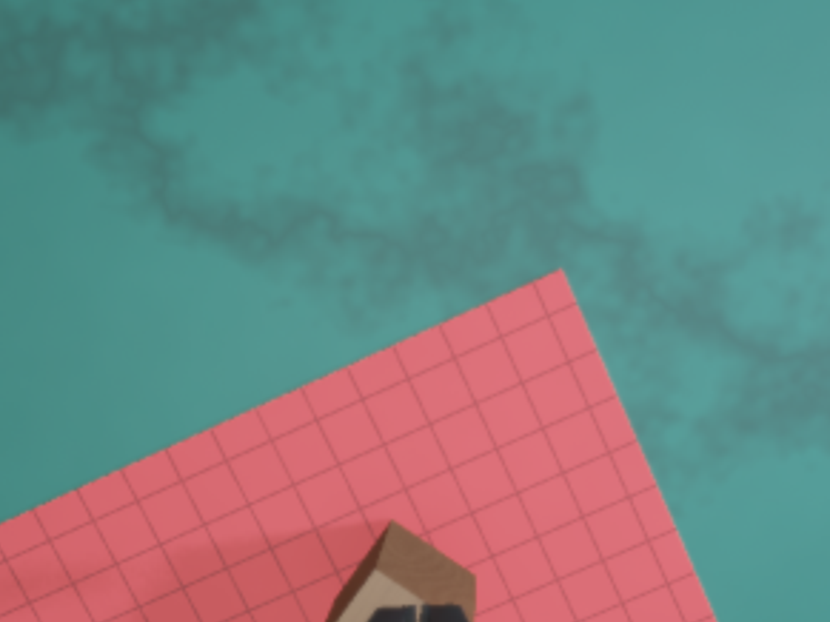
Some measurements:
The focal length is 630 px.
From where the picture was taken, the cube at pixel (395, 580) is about 15.5 centimetres away.
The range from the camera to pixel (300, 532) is 18.4 centimetres.
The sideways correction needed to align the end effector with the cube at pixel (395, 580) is 0.7 centimetres to the left.
